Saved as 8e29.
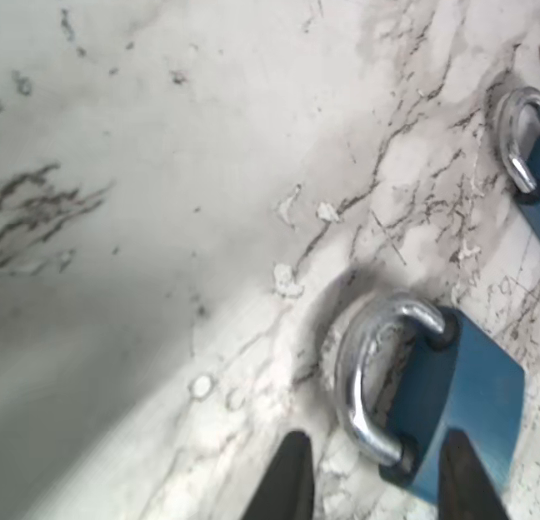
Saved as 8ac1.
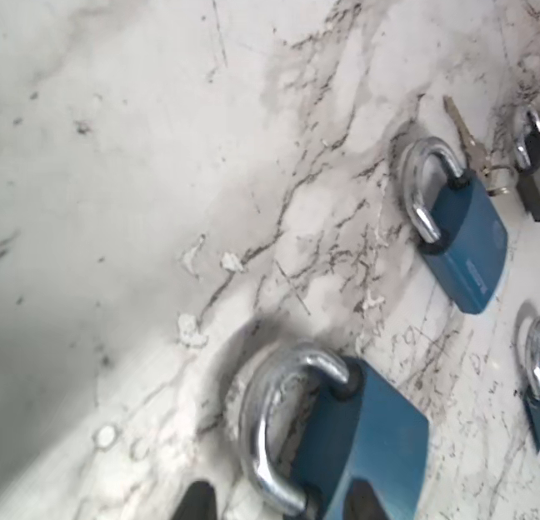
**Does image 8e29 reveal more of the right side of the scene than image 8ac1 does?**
no

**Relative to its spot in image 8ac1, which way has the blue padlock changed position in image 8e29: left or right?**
right

